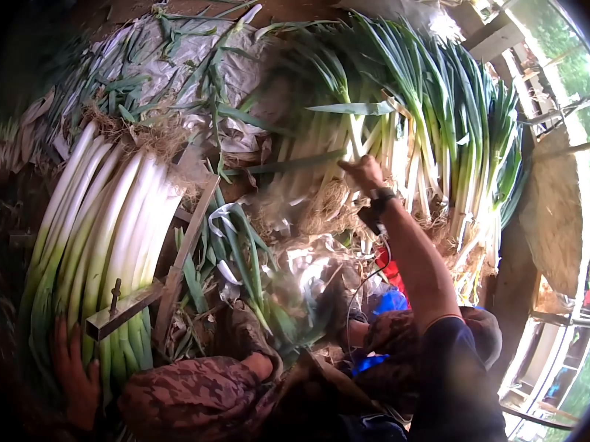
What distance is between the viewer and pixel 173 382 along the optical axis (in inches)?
8.60

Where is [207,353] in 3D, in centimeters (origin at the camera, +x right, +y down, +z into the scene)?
(-28.0, 42.6, 60.0)

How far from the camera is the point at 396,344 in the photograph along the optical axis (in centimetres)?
38.2

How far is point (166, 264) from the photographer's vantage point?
1.972 ft

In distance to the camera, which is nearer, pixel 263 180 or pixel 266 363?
pixel 266 363

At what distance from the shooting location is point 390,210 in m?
0.390

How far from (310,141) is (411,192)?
33.2 cm

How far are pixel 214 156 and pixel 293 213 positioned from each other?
0.295 metres

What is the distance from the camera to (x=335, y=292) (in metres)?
0.642

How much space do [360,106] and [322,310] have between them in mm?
598

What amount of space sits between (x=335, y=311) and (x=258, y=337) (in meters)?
0.240

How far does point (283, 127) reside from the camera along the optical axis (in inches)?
26.05

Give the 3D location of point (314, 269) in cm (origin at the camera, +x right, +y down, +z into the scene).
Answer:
(5.6, 14.2, 64.9)

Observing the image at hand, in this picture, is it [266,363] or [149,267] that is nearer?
[149,267]

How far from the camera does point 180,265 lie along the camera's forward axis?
43.5 cm

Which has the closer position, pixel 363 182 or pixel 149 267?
pixel 149 267

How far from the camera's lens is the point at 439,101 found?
55.9 cm

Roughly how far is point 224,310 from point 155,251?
1.039ft

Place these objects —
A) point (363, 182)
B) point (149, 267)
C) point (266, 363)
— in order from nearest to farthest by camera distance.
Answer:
point (149, 267), point (363, 182), point (266, 363)

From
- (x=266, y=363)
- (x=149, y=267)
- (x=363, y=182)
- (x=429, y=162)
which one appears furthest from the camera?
(x=429, y=162)

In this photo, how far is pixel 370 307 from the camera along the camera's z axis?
698 millimetres

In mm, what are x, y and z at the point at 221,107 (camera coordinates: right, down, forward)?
(-232, -364, 630)

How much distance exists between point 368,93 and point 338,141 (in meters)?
0.196
